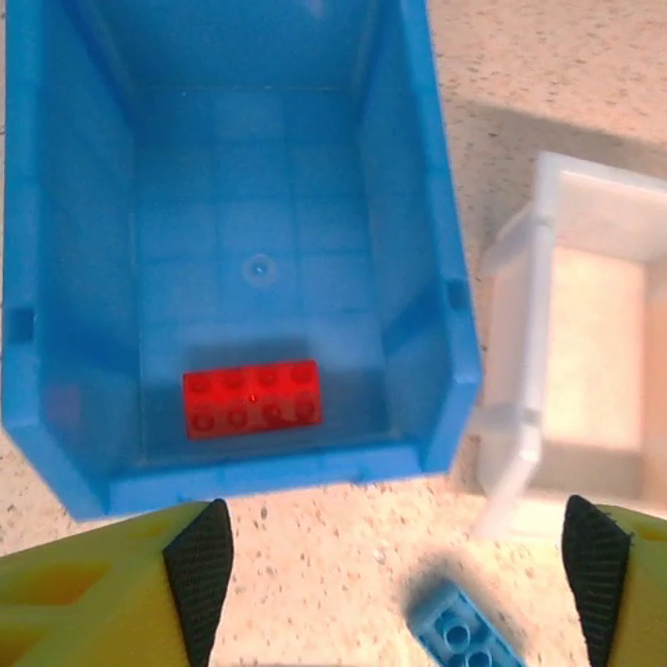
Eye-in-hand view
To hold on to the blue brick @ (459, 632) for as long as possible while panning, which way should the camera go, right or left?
Right.
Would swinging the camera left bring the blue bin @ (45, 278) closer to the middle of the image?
Yes.
